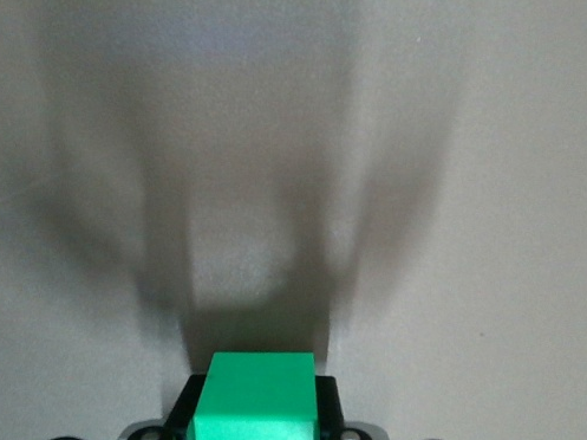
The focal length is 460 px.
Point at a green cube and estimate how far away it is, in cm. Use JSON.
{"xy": [256, 414], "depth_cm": 12.8}
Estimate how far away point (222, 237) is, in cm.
15.0
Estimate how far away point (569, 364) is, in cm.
17.9
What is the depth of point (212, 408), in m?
0.131
